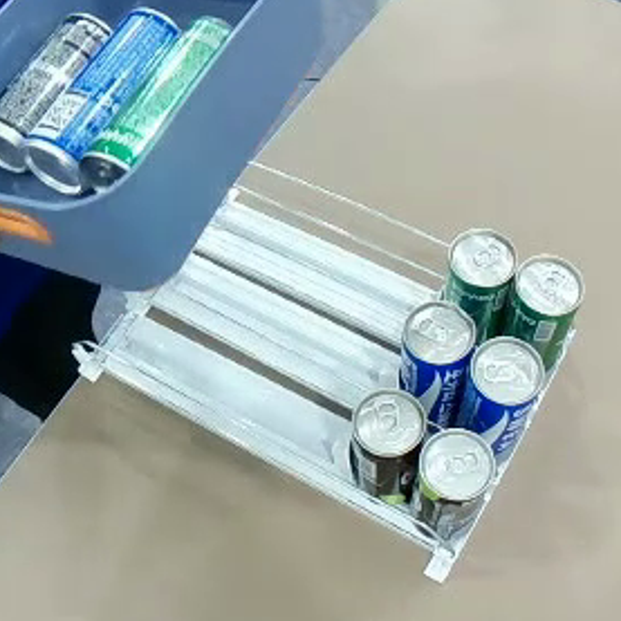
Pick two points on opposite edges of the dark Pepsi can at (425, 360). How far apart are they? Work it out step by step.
True size ≈ 4.4 cm
Endpoints: (403, 355), (464, 369)
Size in the image = √((464 − 403)² + (369 − 355)²) = 63 px
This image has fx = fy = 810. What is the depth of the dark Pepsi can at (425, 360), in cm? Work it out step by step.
Distance = focal length × true size ÷ size in the image = 810 × 4.4 ÷ 63 = 56.6 cm
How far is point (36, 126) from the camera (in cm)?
49.9
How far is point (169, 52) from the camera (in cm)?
50.8
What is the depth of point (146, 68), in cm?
50.8
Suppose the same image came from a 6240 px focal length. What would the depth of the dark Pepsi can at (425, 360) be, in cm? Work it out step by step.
Distance = focal length × true size ÷ size in the image = 6240 × 4.4 ÷ 63 = 435.8 cm
